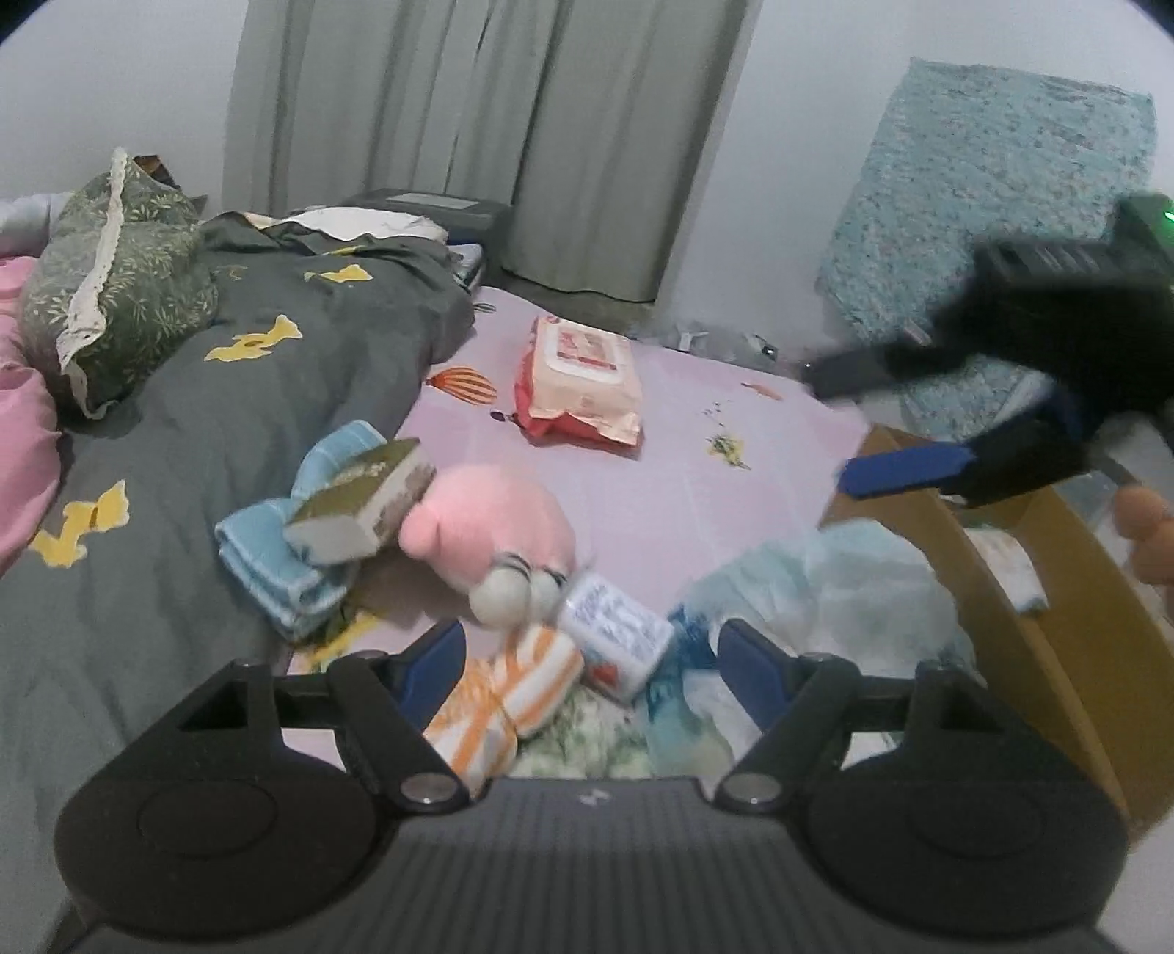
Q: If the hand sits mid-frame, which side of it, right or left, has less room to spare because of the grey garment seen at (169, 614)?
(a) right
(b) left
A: (b) left
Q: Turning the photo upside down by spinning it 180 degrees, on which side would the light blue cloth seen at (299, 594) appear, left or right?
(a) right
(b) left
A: (a) right
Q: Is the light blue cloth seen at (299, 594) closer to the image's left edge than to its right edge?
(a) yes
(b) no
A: (a) yes
